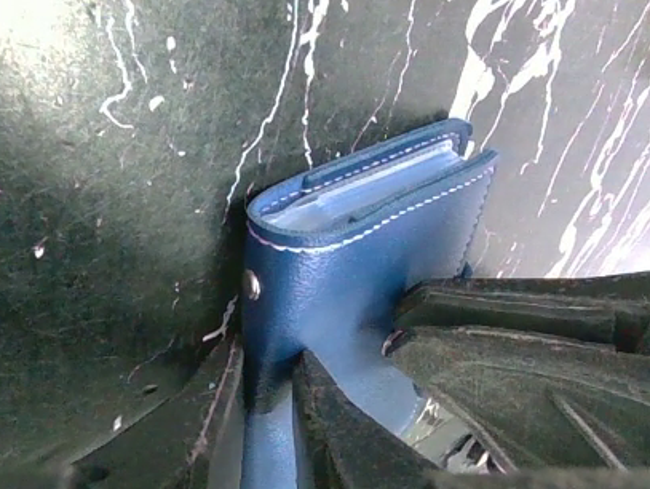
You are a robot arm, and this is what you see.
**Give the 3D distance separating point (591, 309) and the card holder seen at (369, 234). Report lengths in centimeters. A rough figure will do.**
6 cm

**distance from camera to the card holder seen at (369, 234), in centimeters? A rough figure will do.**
13 cm

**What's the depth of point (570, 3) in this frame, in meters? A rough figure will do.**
0.18 m

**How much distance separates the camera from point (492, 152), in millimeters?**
159 mm

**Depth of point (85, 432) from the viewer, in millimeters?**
125 mm

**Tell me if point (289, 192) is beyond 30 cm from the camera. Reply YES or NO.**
NO

